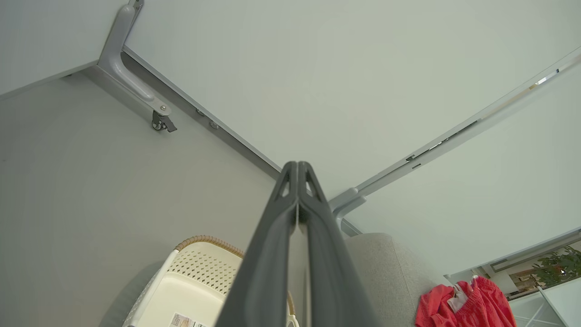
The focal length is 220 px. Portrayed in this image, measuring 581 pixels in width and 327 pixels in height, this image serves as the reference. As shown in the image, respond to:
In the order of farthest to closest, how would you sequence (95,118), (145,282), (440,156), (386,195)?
1. (386,195)
2. (440,156)
3. (95,118)
4. (145,282)

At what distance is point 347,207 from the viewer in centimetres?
98.7

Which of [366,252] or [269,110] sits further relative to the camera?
[269,110]

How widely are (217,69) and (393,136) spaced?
630 mm

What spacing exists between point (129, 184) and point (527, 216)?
1.59 metres

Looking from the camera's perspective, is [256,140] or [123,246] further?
[256,140]

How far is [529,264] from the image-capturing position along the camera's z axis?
3462 millimetres

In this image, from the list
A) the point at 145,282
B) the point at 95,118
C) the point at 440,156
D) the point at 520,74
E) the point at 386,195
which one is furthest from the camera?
the point at 386,195

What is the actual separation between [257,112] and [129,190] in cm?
42.5

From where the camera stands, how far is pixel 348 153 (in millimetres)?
835

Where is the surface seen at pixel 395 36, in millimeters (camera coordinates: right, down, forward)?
(284, -329, 597)

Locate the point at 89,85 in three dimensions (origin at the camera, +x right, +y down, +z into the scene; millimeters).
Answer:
(-546, -196, 578)

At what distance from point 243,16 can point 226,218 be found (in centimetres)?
57.0

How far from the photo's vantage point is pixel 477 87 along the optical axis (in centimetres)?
66.7

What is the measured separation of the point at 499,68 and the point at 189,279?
1002 millimetres

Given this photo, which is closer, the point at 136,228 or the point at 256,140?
the point at 136,228

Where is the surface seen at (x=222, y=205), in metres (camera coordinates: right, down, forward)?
(-0.209, 0.147, 0.683)

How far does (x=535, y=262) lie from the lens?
3.43m

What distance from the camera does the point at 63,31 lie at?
37.9 cm

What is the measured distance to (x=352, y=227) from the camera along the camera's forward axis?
43.13 inches

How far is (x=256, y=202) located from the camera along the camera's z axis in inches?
31.33

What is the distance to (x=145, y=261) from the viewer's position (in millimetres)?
460

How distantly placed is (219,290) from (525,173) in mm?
1178
